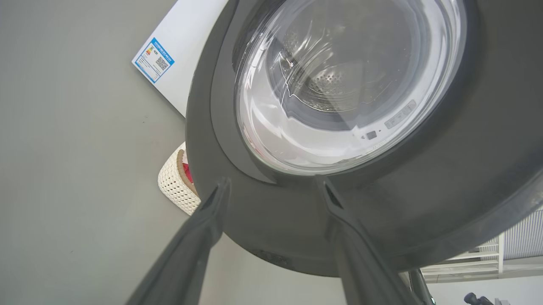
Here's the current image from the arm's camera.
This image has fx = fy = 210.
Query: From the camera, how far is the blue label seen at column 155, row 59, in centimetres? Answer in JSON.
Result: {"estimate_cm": 52.1}
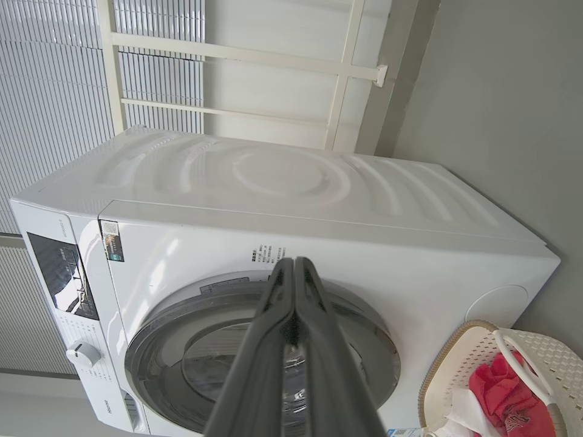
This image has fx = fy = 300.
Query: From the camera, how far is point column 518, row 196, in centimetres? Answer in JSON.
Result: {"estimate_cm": 65.2}
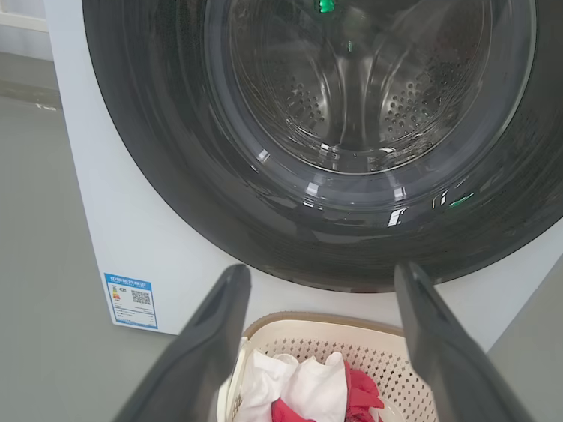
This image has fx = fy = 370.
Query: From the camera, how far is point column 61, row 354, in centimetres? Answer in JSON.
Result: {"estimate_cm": 59.3}
